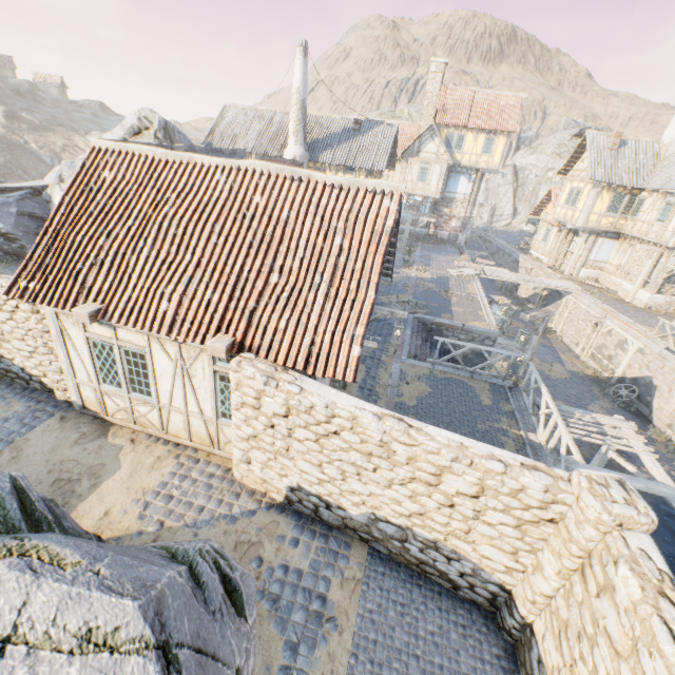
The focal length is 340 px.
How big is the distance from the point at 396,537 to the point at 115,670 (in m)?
4.58

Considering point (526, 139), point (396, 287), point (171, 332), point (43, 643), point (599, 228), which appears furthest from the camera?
point (526, 139)

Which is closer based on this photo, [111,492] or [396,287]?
[111,492]

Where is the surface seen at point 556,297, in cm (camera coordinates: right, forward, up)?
(1680, 2591, 304)

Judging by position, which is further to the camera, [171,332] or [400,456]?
[171,332]

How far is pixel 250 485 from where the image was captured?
7.24 meters

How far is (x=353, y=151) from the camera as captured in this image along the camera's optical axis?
23.2m

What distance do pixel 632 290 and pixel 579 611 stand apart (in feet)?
86.1

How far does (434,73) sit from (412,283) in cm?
2238

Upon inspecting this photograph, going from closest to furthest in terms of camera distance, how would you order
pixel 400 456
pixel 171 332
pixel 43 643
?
pixel 43 643 → pixel 400 456 → pixel 171 332

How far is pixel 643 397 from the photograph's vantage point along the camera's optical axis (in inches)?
687

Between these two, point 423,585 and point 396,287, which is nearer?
point 423,585

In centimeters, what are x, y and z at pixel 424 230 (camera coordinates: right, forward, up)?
(866, 3359, 1066)

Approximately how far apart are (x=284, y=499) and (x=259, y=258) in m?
4.96

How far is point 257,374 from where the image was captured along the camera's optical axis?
582 centimetres

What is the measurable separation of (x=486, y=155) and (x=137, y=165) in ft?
102

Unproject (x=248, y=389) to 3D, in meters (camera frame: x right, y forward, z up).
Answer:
(-1.59, 6.04, -0.93)

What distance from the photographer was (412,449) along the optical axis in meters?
5.12

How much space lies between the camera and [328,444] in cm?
579

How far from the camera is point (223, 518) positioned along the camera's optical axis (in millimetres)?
6566

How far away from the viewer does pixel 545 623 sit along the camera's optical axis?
470 cm

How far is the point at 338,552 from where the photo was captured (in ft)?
20.6

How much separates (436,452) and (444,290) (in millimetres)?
16683
